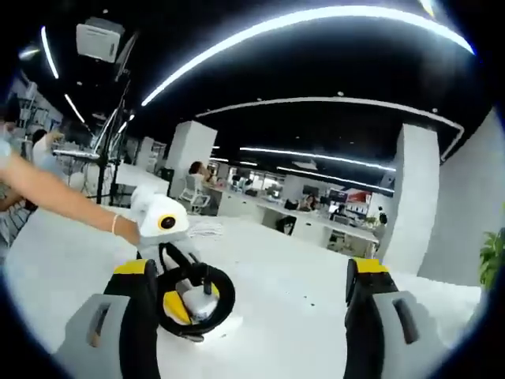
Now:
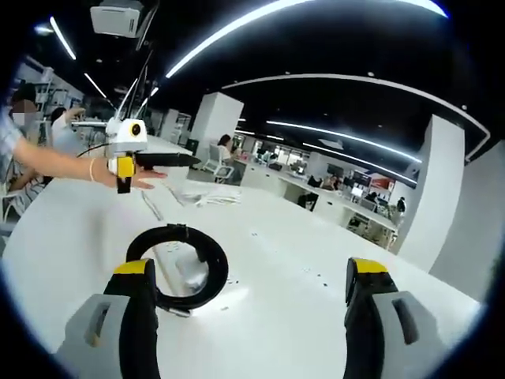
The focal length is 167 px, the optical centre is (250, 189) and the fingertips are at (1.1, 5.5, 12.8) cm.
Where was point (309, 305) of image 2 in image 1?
[302, 324]
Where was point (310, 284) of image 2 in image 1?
[300, 306]
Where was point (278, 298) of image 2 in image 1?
[272, 321]
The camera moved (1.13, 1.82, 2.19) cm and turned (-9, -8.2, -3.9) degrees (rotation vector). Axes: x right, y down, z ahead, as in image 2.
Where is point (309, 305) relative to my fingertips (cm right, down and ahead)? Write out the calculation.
In image 1: (302, 324)
Lens distortion: too large to triangulate
Estimated depth: about 21.9 cm
Right of the camera: about 10.0 cm
Down from the camera: about 19.8 cm
From the fingertips = (right, down, depth) - fingertips = (10.0, 19.8, 21.9) - (1.1, 5.5, 12.8) = (8.9, 14.3, 9.1) cm
Between the fingers? no
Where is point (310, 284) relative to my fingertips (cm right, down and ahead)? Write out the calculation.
In image 1: (300, 306)
Lens distortion: too large to triangulate
Estimated depth: about 27.9 cm
Right of the camera: about 12.0 cm
Down from the camera: about 19.1 cm
From the fingertips = (right, down, depth) - fingertips = (12.0, 19.1, 27.9) - (1.1, 5.5, 12.8) = (10.9, 13.6, 15.1) cm
Between the fingers? no
